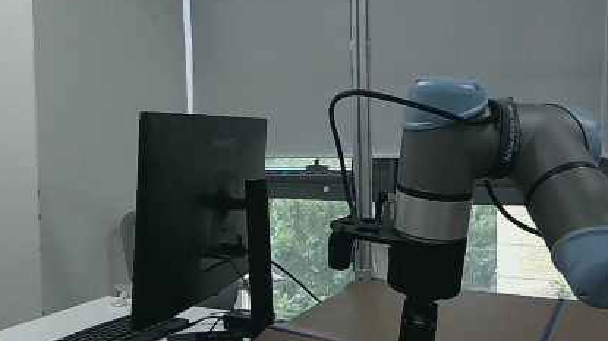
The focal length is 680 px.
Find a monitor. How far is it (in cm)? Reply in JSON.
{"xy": [202, 163], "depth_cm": 113.0}
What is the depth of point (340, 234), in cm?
66.5
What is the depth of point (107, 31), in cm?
249.5
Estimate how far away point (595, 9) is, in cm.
232.3
